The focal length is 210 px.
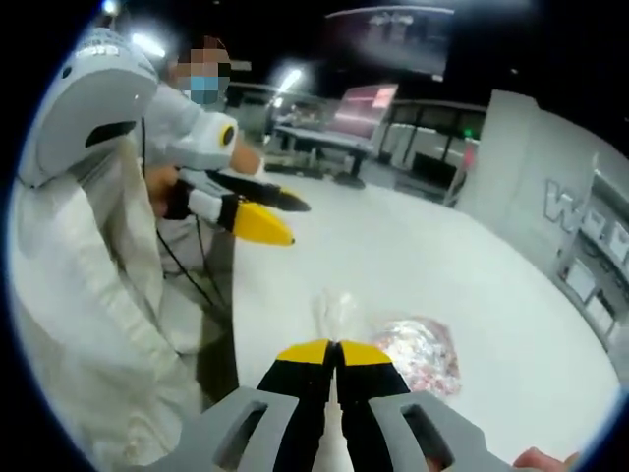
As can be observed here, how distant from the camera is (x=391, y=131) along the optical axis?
12.877 ft

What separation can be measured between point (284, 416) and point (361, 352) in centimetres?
5.5

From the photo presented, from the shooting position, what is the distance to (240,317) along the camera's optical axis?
0.446 ft

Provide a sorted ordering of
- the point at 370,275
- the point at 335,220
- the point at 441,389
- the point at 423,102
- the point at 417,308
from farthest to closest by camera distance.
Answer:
the point at 423,102 > the point at 335,220 > the point at 370,275 > the point at 417,308 > the point at 441,389

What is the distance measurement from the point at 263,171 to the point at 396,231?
370 mm

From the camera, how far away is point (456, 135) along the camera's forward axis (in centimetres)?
276.2

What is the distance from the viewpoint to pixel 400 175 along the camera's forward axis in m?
2.204

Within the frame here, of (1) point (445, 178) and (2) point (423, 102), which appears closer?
(1) point (445, 178)

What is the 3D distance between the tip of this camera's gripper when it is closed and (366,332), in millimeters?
38

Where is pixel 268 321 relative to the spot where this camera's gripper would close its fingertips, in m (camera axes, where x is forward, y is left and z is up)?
(0.015, 0.054, -0.002)

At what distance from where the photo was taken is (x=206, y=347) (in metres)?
0.250

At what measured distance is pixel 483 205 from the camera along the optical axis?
2.193 m

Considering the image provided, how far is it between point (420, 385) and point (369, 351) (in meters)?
0.064

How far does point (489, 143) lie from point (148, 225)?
3328 millimetres

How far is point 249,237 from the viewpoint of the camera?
0.166 metres

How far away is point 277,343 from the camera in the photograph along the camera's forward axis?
0.128 m

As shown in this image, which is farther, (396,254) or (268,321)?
(396,254)

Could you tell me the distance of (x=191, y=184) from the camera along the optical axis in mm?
161

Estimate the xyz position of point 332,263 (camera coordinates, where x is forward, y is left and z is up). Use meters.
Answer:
(0.233, -0.006, -0.022)

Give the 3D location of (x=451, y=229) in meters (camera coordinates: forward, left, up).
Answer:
(0.558, -0.382, 0.043)

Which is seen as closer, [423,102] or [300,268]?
[300,268]

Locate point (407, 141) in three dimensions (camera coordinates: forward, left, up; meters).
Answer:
(3.643, -1.627, 2.077)

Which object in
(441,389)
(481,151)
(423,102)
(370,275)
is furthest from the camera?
(423,102)

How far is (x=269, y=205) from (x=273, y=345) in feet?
0.608

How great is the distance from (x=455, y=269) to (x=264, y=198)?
1.063 ft

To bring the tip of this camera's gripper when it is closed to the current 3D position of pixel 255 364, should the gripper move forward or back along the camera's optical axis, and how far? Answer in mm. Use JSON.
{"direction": "back", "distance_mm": 19}

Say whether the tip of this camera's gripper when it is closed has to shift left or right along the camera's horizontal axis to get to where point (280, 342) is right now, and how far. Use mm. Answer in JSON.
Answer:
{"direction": "left", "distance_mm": 43}
